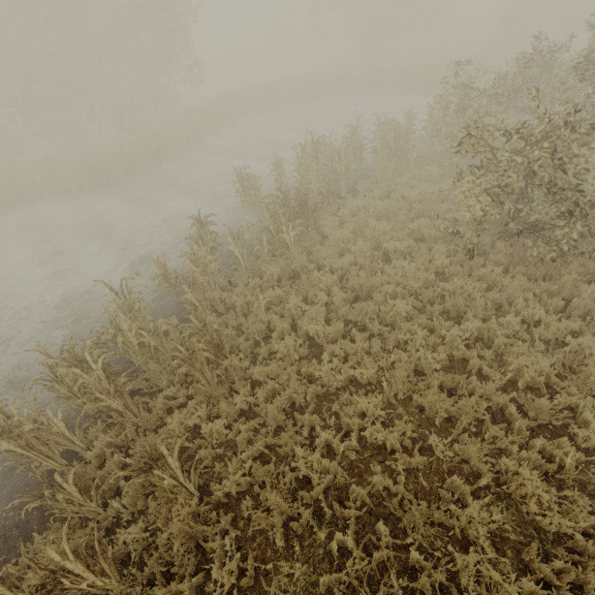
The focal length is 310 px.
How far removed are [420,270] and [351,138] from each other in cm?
854

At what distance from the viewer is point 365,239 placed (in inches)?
351

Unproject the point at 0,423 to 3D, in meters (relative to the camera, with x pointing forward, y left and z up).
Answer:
(4.95, 4.81, -2.04)

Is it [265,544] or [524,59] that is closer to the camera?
[265,544]

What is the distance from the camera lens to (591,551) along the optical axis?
3.60 m

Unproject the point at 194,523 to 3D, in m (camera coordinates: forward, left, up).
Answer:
(4.47, 1.49, -3.25)

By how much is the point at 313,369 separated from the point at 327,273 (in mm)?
2753

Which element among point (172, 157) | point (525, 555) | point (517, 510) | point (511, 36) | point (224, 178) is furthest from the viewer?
point (511, 36)

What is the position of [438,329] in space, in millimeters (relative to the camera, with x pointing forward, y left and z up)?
(6310, -2833, -650)

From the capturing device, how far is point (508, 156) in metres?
6.23

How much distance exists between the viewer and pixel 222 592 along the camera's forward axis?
4.07 m

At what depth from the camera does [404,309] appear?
668 centimetres

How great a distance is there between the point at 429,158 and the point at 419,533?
12.3 metres

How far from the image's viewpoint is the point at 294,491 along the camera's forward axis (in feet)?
15.8

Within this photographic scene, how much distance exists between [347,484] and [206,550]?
7.17 ft

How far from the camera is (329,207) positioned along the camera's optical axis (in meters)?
10.6

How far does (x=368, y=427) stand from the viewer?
192 inches

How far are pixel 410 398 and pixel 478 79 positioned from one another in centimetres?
2149

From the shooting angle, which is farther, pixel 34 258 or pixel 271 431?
pixel 34 258

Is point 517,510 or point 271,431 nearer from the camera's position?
point 517,510

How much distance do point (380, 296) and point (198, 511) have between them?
534 cm

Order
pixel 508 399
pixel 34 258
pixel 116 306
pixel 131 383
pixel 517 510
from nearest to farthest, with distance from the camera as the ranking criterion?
1. pixel 517 510
2. pixel 508 399
3. pixel 131 383
4. pixel 116 306
5. pixel 34 258
